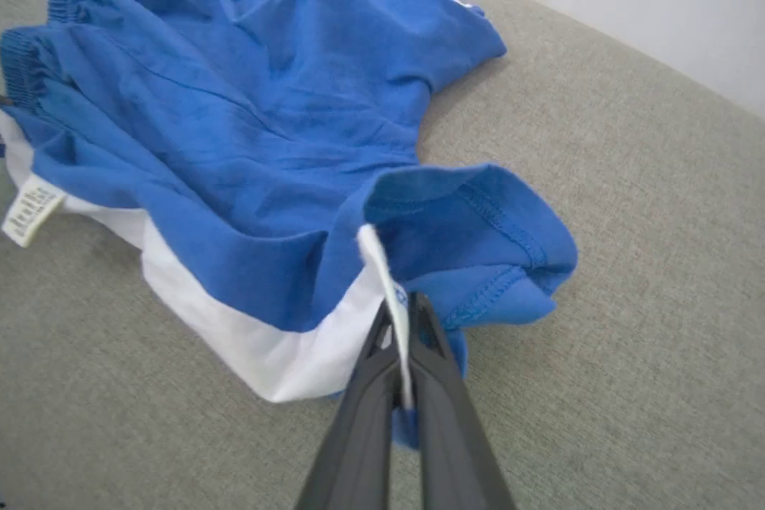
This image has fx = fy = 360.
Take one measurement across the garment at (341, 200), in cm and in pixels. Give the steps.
Physical span ≈ 19.1 cm
Opposite edges: (66, 200), (541, 200)
Span in pixels = 541 - 66 = 475 px
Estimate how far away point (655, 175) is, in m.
0.211
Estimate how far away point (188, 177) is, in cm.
16.1
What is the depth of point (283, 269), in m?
0.134
